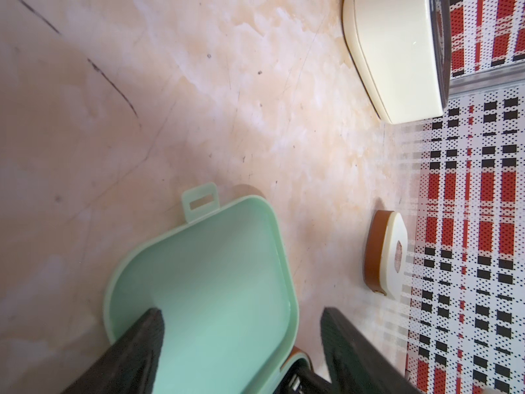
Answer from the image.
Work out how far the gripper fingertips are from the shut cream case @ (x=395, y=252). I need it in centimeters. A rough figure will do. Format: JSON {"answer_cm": 30}
